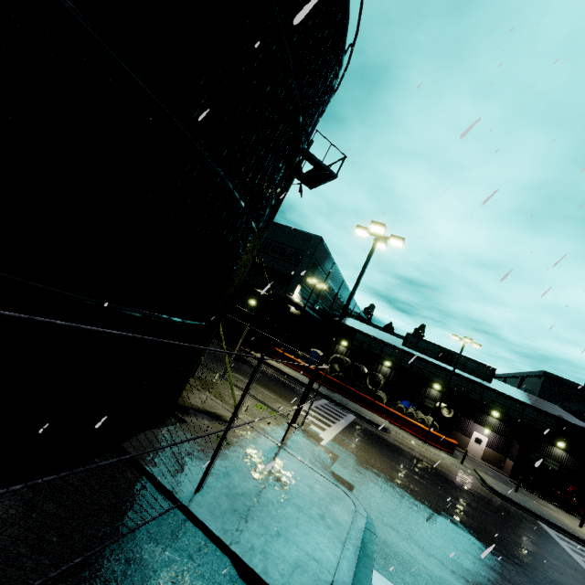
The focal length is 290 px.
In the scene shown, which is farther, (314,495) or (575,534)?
(575,534)

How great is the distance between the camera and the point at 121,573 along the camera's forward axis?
12.8ft

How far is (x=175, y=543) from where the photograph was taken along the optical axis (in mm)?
4707

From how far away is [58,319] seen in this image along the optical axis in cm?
423

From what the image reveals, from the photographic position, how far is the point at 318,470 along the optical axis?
31.3 feet

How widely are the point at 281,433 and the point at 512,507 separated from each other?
17.8 metres

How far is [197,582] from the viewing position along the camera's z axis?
4.26 metres

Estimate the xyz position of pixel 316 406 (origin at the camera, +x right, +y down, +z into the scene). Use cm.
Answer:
(169, 793, 2039)

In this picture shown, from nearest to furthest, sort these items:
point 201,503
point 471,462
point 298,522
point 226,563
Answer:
1. point 226,563
2. point 201,503
3. point 298,522
4. point 471,462

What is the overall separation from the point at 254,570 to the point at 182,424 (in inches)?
174

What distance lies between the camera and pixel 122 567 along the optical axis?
3.98 meters

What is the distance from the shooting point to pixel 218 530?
5.18 metres

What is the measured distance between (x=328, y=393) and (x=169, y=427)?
20847mm

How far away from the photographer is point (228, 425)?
5.96 m

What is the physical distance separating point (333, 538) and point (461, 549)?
623cm

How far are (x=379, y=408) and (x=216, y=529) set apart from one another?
84.0ft

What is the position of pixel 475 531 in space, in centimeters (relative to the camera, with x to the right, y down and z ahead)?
(731, 954, 1167)

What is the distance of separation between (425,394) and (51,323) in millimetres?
38725

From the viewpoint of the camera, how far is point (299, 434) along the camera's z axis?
1259cm

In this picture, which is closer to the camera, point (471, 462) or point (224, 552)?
point (224, 552)

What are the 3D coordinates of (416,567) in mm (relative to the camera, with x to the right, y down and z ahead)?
(2878, 6383, 6797)

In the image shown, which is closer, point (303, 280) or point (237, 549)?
point (237, 549)

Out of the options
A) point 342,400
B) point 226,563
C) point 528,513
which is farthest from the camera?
point 342,400
